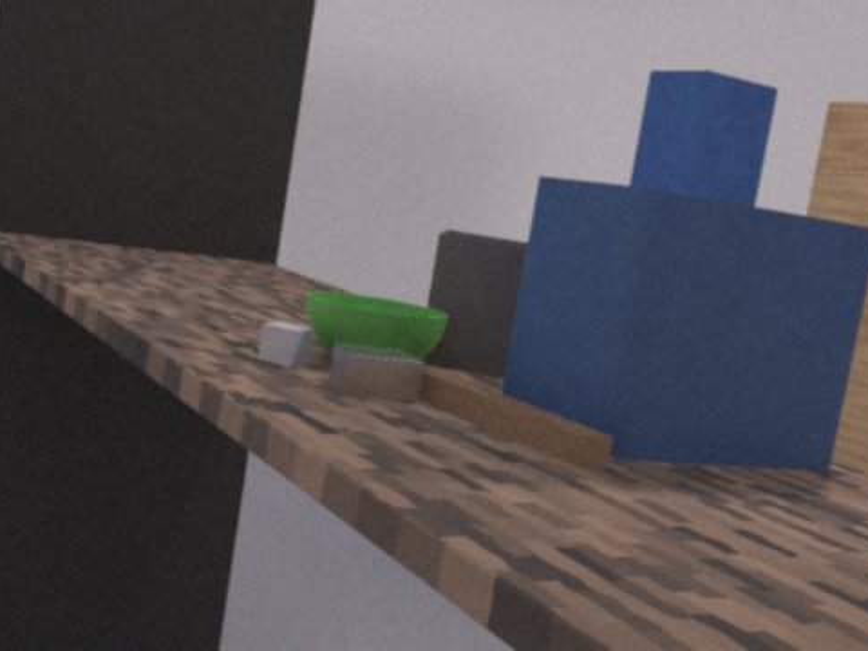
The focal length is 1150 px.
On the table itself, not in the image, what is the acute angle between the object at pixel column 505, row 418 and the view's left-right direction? Roughly 56 degrees
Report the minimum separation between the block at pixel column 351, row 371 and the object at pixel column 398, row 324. Roughly 29 mm
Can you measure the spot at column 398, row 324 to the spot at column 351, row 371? Roughly 117 mm
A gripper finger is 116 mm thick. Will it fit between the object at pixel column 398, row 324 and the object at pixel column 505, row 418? No
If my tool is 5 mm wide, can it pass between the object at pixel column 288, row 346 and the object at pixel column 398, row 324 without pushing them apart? Yes
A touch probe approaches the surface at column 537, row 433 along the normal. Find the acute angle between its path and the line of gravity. Roughly 90 degrees
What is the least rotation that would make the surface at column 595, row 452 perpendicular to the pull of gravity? Roughly 90 degrees
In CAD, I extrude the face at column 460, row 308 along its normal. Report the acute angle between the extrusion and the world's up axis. Roughly 90 degrees
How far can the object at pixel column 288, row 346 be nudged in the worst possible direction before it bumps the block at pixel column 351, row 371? Roughly 49 mm
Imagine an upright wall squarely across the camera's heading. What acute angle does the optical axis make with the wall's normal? Roughly 6 degrees
